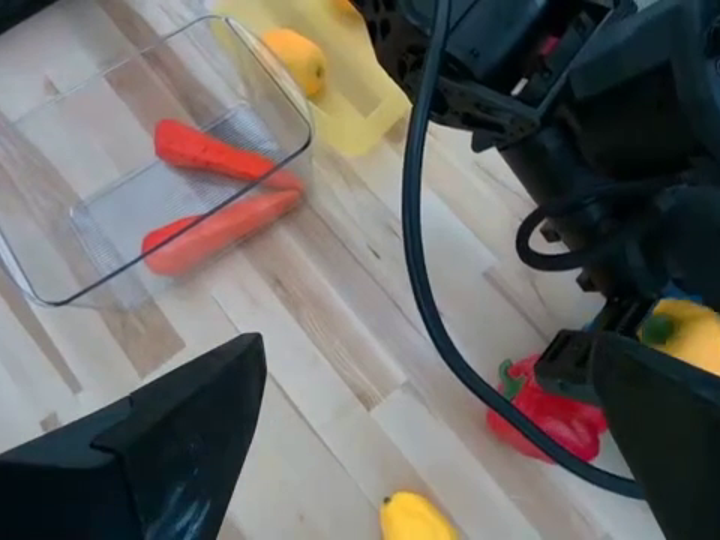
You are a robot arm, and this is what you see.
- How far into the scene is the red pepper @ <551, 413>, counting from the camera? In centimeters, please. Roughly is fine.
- 34 cm from the camera.
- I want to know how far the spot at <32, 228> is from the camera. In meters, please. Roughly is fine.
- Roughly 0.47 m.
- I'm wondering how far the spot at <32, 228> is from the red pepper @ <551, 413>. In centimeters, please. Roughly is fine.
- ~49 cm
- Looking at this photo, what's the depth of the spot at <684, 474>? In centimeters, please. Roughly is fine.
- I'd say 7 cm.
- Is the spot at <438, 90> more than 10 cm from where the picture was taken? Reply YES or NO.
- YES
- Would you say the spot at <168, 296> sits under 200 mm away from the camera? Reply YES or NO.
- NO
